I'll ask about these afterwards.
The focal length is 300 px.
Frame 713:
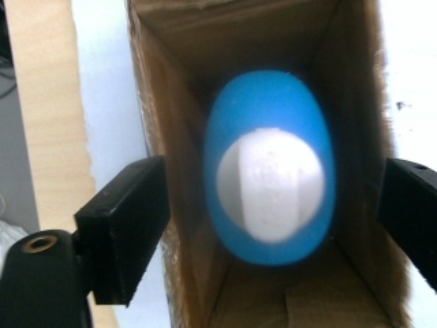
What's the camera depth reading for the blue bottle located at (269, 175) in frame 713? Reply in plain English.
Estimated at 8.2 cm.

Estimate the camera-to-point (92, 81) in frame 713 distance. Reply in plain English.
31.5 cm from the camera.

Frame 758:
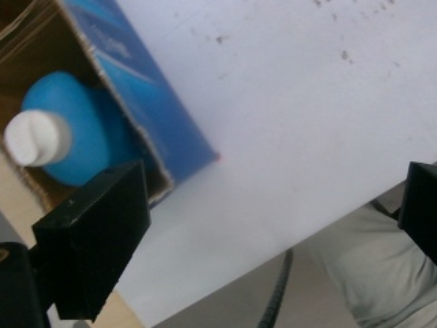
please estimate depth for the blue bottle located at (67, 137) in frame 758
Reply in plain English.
About 19.1 cm from the camera.

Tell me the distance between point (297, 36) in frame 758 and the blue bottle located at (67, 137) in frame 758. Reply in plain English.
Around 26.2 cm, point to point.

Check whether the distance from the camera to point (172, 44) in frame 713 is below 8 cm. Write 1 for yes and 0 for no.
0

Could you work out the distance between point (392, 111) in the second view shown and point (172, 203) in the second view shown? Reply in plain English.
They're about 28.5 cm apart.

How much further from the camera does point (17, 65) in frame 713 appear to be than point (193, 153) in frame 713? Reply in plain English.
17.2 cm farther.

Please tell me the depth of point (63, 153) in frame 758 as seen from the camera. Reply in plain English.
Looks like 19.0 cm.

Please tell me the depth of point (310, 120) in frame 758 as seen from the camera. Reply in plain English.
Roughly 34.0 cm from the viewpoint.

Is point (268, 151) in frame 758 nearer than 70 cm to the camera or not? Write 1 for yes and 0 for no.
1

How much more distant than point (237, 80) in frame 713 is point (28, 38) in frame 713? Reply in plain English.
Just about 20.8 cm.

